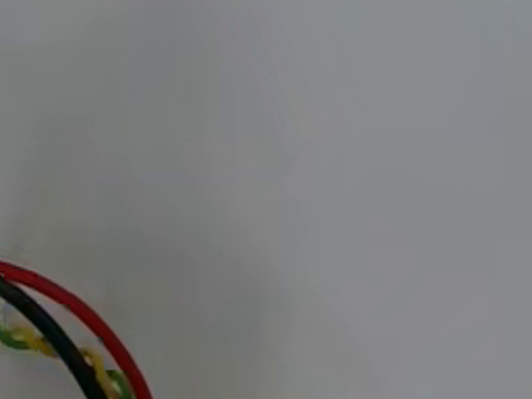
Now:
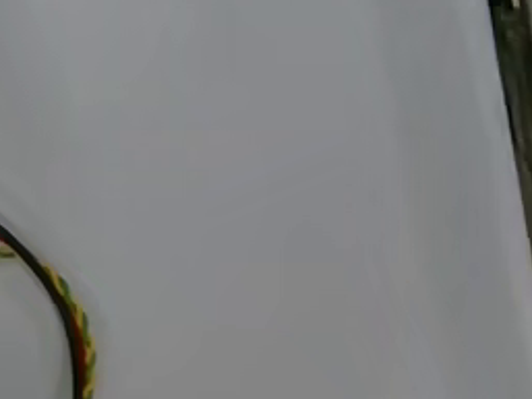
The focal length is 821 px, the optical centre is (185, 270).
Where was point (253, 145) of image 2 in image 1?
out of view
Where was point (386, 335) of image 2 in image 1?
out of view
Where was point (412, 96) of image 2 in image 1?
out of view
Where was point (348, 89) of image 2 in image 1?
out of view
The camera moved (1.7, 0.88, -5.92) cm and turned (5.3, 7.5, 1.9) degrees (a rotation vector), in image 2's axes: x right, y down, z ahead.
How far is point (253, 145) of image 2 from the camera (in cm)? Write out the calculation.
Same point in image 1: out of view, so can't triangulate
Estimated depth: about 17.4 cm
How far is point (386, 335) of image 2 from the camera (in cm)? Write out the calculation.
Same point in image 1: out of view, so can't triangulate
Estimated depth: about 19.0 cm
